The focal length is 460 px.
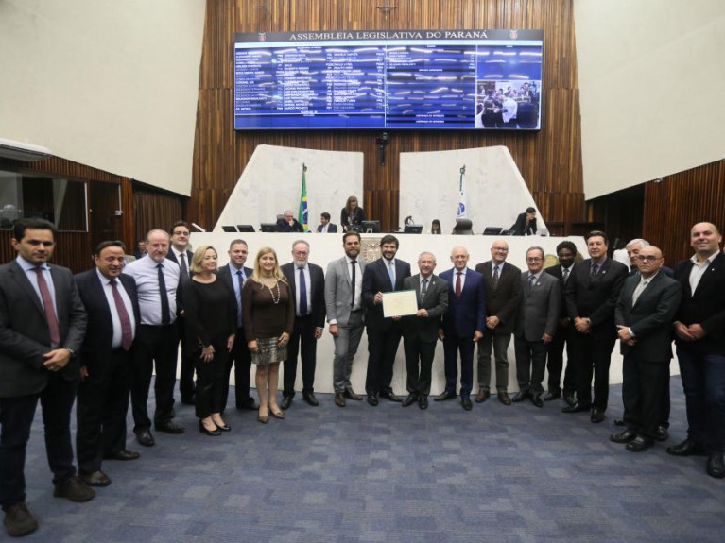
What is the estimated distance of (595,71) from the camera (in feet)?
35.3

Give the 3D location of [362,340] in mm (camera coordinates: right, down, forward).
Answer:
(3, 752, 4986)

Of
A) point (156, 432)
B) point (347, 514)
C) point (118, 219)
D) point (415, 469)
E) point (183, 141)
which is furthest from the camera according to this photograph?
point (183, 141)

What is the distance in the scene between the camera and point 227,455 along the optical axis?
3.19 metres

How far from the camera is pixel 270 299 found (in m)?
3.71

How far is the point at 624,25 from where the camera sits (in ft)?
31.7

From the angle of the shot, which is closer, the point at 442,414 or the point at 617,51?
the point at 442,414

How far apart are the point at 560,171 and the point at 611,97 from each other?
204cm

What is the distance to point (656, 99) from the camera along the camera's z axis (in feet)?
28.8

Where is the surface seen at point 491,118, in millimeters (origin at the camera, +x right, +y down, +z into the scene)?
(3233, -3843, 11402)

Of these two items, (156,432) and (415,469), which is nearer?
(415,469)

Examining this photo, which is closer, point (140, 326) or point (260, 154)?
point (140, 326)

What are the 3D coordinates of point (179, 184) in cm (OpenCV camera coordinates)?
(-460, -219, 1166)

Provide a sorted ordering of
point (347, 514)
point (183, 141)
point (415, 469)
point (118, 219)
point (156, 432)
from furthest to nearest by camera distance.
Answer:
point (183, 141) > point (118, 219) > point (156, 432) > point (415, 469) > point (347, 514)

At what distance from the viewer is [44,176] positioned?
7.84m

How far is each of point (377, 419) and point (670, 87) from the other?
8.59 metres

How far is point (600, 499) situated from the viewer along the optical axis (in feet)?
8.54

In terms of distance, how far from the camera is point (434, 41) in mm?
11343

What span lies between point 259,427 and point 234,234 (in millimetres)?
3710

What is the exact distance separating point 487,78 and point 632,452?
1019cm

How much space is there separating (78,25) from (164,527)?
29.2 ft

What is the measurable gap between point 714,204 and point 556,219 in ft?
14.0

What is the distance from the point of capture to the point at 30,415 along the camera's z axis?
2395 mm
